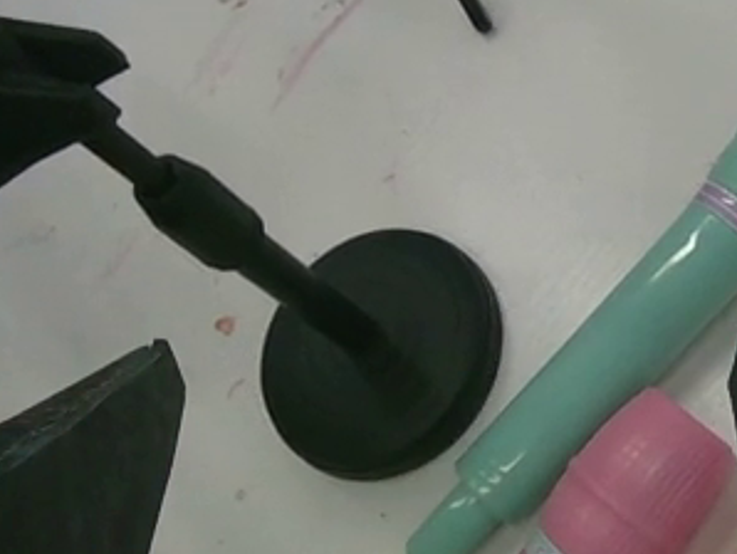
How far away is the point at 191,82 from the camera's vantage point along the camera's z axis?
576mm

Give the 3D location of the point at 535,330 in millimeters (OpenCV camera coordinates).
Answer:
(68, 22, 392)

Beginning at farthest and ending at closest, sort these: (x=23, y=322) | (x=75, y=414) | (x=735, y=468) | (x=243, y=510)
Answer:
(x=23, y=322) → (x=243, y=510) → (x=735, y=468) → (x=75, y=414)

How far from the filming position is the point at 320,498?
0.417m

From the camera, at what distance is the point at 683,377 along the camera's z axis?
35.0cm

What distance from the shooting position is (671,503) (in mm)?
301

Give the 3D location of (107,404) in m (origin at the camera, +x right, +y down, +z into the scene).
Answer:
(-0.032, 0.016, 0.127)

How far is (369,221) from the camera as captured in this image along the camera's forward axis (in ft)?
1.515

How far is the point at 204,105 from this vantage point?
56.3cm

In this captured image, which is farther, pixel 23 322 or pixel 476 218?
pixel 23 322

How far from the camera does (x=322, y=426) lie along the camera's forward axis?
0.413 m

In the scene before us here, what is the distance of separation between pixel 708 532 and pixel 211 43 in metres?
0.401

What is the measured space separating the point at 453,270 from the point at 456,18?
14.9cm

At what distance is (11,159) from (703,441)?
0.221 m

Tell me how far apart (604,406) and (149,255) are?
28.6 centimetres

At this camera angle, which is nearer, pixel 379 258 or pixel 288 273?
pixel 288 273

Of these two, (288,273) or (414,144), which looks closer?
(288,273)

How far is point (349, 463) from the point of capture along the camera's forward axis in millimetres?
401

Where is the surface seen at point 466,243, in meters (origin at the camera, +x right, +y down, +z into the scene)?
(0.043, -0.015, 0.427)

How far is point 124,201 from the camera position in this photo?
0.565 meters

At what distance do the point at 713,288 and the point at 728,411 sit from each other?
0.046 meters

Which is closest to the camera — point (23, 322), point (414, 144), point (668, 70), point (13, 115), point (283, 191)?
point (13, 115)

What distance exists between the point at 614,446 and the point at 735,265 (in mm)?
77
